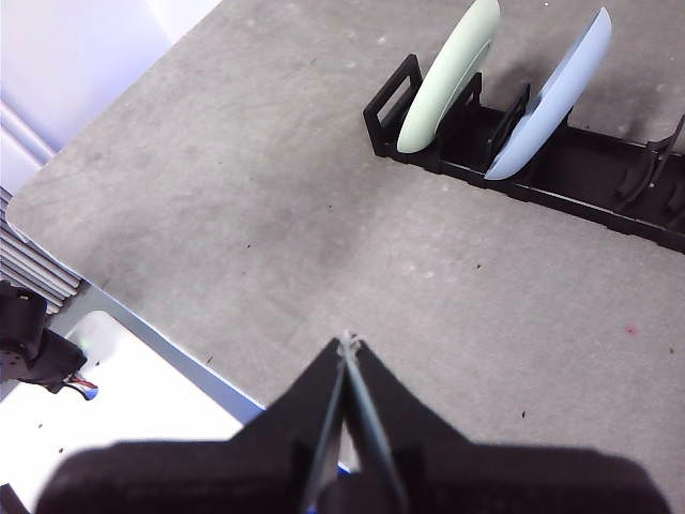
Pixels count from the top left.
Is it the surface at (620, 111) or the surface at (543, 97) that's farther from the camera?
surface at (620, 111)
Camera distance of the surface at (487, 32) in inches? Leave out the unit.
19.3
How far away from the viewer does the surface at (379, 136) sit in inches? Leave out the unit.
25.3
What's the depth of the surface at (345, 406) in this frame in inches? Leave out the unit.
4.6
